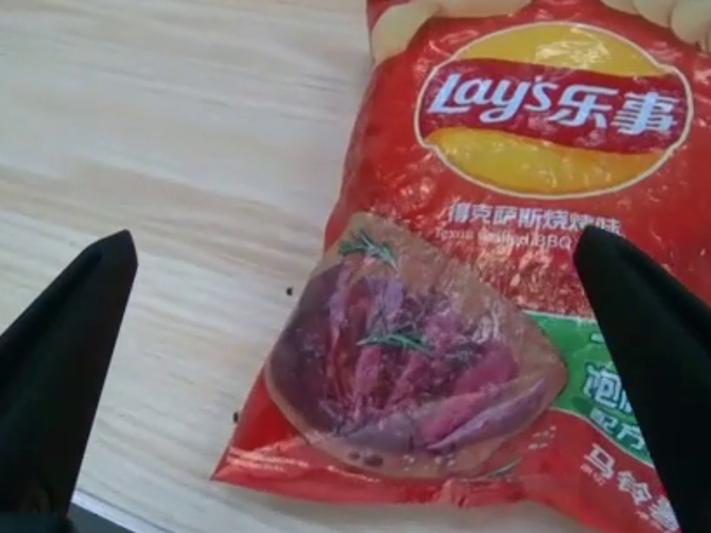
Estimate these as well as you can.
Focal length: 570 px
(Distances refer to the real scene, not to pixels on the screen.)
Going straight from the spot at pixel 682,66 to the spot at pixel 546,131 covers 52 millimetres.
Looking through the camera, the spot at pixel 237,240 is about 251 millimetres away.
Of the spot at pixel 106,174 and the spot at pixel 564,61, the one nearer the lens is the spot at pixel 564,61.
